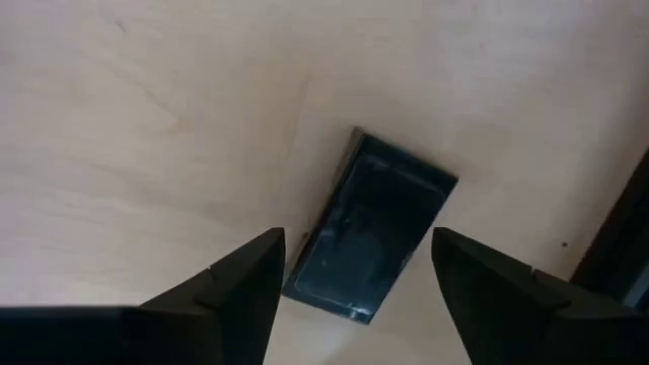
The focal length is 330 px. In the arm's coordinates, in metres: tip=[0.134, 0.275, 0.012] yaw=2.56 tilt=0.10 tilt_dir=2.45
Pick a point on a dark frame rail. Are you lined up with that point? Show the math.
Dark frame rail: pixel (619, 252)
Where the gripper would land: (356, 233)
Offset right in the picture ≈ 0.106 m
Offset up in the picture ≈ -0.015 m
Picture right, in the arm's axes = (cos(yaw), sin(yaw)) = (cos(2.56), sin(2.56)) = (-0.836, 0.549)
Picture up, in the arm's axes = (-sin(yaw), cos(yaw)) = (-0.549, -0.836)
Move = offset right × picture right + offset up × picture up = 0.106 × (-0.836, 0.549) + (-0.015) × (-0.549, -0.836) = (-0.080, 0.071) m
Goal = tip + move = (0.134, 0.275) + (-0.080, 0.071) = (0.054, 0.346) m
Length of the move = √((-0.080)² + 0.071²) = 0.107 m
Lined up (within 0.02 m)? 0.107 ≥ 0.02, so no
